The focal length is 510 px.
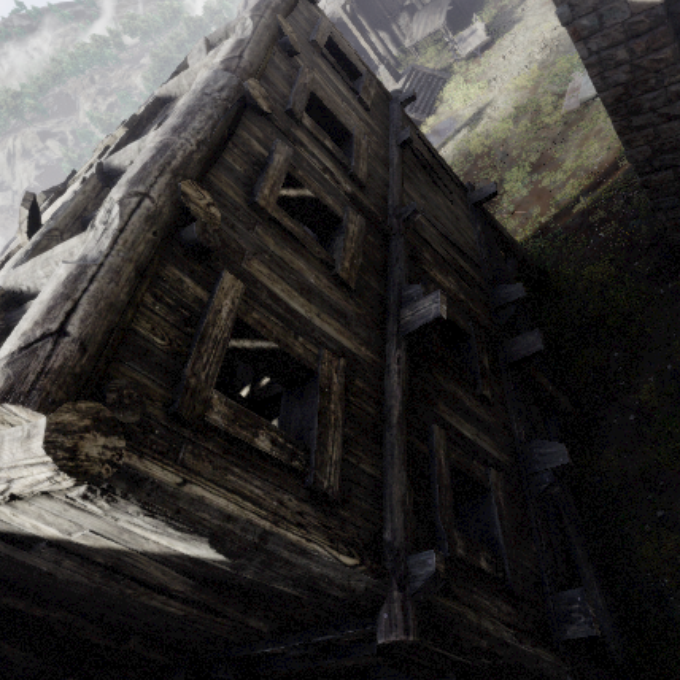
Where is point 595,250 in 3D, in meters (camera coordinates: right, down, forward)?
(6.89, -2.43, 13.09)

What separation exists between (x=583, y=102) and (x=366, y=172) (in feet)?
47.3

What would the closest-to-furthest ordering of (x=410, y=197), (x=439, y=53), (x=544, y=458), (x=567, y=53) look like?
(x=544, y=458) < (x=410, y=197) < (x=567, y=53) < (x=439, y=53)

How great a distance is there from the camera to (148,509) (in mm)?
2987

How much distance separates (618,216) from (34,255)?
13.5 meters

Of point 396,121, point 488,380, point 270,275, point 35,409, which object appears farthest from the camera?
point 396,121

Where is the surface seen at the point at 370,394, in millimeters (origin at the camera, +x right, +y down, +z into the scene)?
(317, 516, 4938)

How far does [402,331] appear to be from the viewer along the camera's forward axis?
5649mm

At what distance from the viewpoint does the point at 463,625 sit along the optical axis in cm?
432

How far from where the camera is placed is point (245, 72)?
5.71 m

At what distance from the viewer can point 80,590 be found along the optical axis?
13.3 feet

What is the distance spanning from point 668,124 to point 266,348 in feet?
27.1

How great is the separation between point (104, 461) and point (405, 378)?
3.12m

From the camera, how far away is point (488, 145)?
19.9 m

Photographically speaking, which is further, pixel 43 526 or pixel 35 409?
pixel 43 526

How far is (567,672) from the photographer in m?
5.23

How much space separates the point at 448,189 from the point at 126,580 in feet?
29.1

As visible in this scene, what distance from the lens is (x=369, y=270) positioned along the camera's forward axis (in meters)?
6.09

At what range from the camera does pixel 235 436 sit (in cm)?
351

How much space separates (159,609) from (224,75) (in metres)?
5.12

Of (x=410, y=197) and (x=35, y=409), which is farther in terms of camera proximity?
(x=410, y=197)

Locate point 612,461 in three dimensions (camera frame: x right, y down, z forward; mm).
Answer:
(5049, 2225, 9176)
